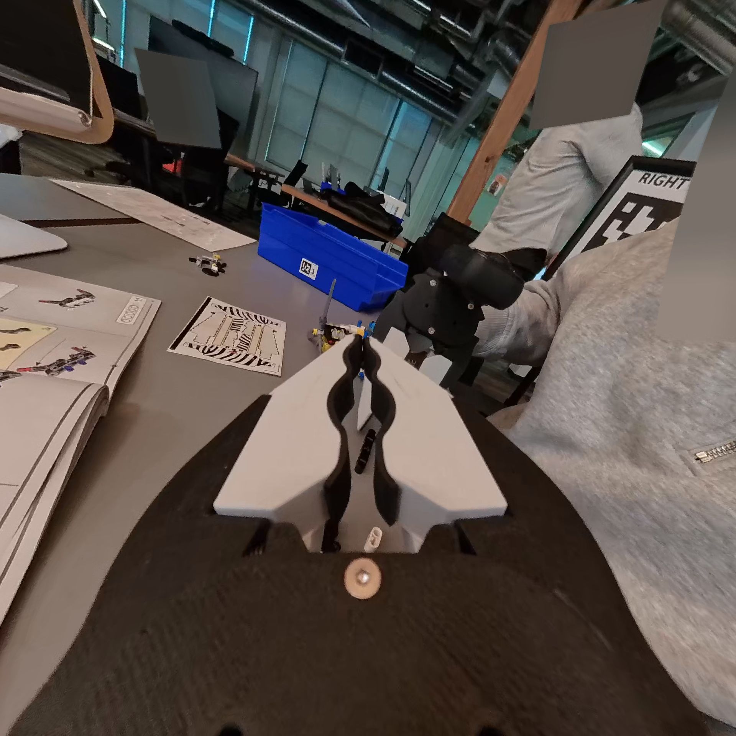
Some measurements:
When the open instruction booklet located at (x=59, y=338) and the blue bin located at (x=330, y=258) are compared by camera distance, the farther is the blue bin.
Behind the surface at (x=490, y=241), at a greater camera distance, sits the surface at (x=128, y=148), by 84.5 cm.
Comparing the black beam located at (x=365, y=450) with the surface at (x=45, y=401), the object at greater depth is the black beam located at (x=365, y=450).
When the surface at (x=452, y=380) and the surface at (x=232, y=5) are compared by camera distance, the farther is the surface at (x=232, y=5).
